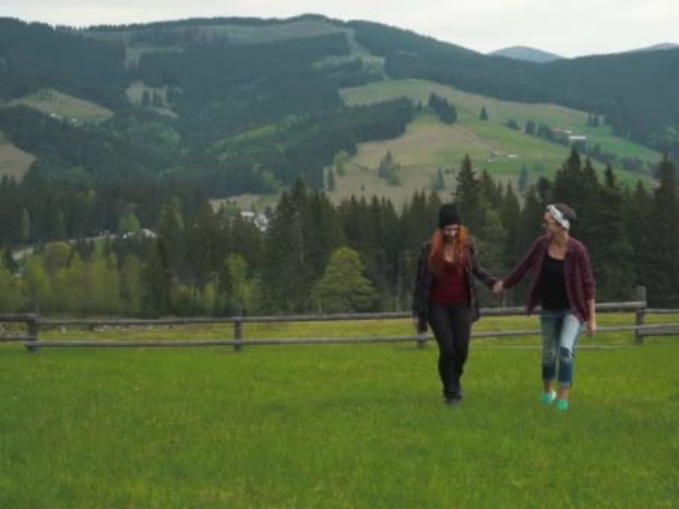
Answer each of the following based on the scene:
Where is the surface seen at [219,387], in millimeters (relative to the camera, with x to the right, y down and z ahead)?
(-1972, 2196, 16767)

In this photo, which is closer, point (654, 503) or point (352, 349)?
point (654, 503)

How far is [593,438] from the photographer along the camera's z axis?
1107cm

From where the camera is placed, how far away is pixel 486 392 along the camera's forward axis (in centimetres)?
1532

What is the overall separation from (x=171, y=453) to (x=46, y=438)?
68.9 inches

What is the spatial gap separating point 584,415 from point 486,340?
28086 millimetres

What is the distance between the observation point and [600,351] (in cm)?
2711

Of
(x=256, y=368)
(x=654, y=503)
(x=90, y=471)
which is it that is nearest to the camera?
(x=654, y=503)

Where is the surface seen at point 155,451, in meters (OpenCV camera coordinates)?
(-1.91, 2.05, 10.61)

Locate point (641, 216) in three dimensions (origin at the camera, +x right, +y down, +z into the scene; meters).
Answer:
(22.70, -2.86, 75.38)

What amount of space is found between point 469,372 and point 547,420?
695cm

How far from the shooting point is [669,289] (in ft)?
239

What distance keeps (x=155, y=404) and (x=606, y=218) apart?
6138cm

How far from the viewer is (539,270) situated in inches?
510

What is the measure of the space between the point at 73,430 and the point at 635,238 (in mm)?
68094

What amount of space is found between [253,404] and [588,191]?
2491 inches

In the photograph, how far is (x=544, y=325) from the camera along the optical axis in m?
13.0

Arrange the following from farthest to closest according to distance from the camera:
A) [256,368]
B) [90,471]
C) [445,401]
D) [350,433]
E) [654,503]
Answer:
[256,368], [445,401], [350,433], [90,471], [654,503]

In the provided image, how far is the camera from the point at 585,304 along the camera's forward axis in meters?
12.7

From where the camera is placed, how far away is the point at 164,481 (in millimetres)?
9253

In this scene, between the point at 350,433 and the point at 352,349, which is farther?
the point at 352,349

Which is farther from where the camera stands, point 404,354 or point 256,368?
point 404,354

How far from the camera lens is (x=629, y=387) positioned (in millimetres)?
15825
